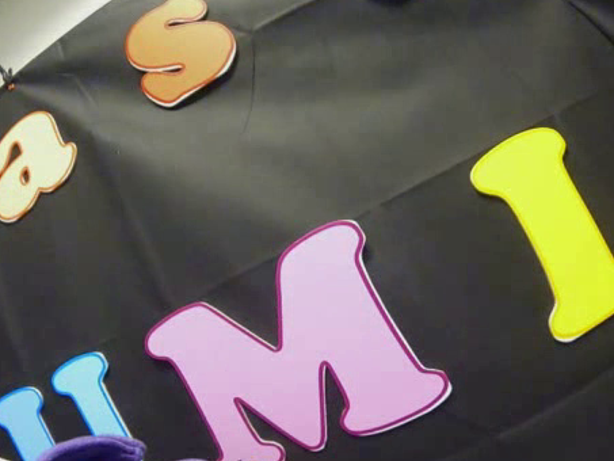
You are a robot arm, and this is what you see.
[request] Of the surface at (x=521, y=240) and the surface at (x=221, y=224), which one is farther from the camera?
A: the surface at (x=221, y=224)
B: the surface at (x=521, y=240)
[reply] A: the surface at (x=221, y=224)
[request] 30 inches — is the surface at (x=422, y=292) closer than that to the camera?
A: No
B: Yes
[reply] B: Yes
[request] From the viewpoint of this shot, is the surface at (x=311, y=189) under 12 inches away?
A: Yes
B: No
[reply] B: No
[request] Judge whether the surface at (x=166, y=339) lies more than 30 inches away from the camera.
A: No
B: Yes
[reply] A: No
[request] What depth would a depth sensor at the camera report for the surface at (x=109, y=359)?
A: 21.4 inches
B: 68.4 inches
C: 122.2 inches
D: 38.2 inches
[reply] A: 21.4 inches
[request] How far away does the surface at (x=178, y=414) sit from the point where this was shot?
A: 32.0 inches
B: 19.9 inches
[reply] B: 19.9 inches
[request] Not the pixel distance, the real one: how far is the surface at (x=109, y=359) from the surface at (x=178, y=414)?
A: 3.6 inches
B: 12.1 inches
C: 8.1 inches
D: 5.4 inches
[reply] D: 5.4 inches
